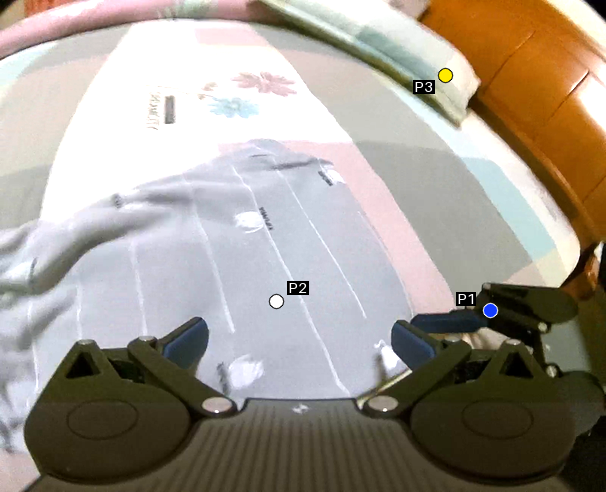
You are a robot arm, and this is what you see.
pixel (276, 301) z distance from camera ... 17.3 cm.
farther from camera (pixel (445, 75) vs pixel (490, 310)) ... Pixel (445, 75).
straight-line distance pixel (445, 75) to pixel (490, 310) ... 62.8 cm.
